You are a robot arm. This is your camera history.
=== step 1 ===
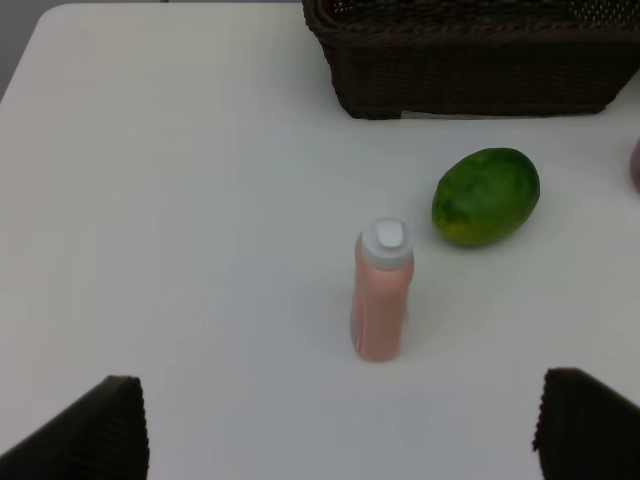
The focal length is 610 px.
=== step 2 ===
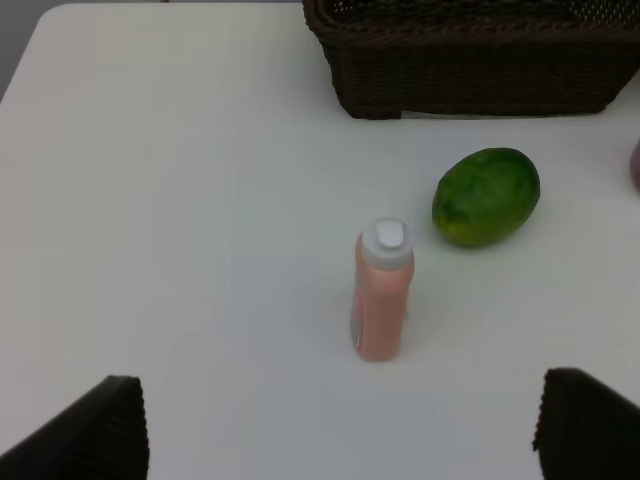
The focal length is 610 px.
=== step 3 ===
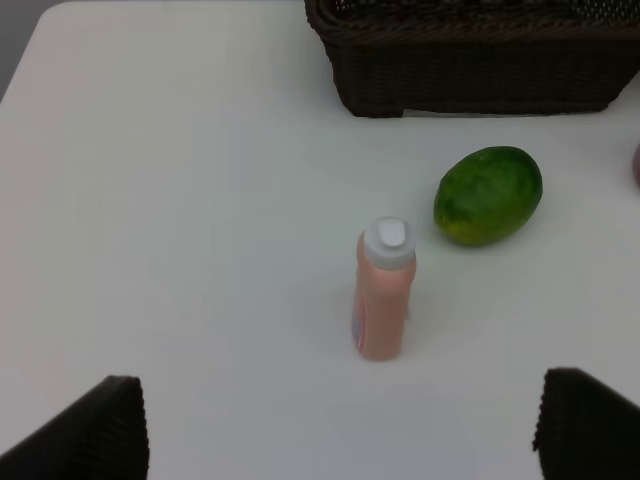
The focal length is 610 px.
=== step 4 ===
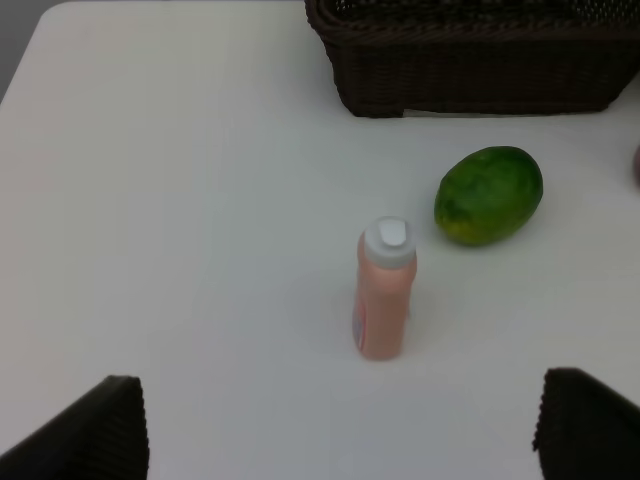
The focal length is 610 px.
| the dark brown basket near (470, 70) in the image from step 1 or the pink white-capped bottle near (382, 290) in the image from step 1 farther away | the dark brown basket |
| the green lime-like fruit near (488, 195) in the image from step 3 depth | 41 centimetres |
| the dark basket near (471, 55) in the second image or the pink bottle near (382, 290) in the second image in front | the pink bottle |
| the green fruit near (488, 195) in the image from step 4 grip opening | 8 centimetres |
